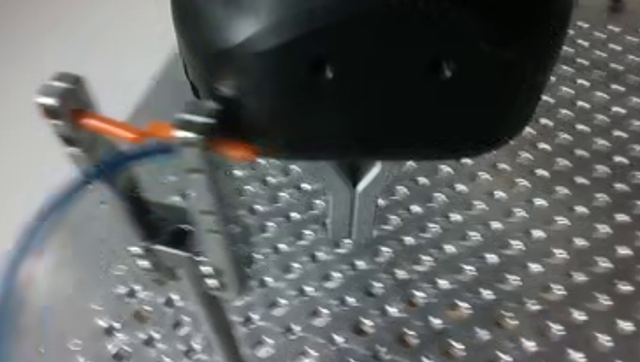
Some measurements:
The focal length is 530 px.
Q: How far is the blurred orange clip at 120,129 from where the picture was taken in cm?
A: 9.2 cm
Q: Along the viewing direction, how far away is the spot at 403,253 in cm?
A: 26.1 cm
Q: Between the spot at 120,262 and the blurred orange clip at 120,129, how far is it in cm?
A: 18.9 cm
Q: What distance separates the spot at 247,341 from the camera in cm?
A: 23.7 cm
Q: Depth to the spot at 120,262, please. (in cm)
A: 26.3 cm
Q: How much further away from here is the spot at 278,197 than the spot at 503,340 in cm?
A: 4.9 cm
